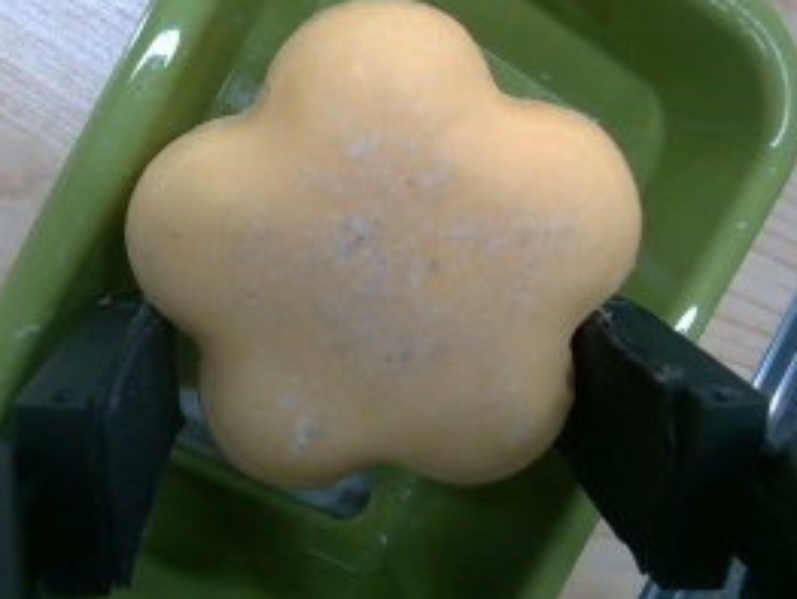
required jaw opening for the orange flower-shaped soap: 5.5 centimetres
distance from camera to the orange flower-shaped soap: 7.0 centimetres
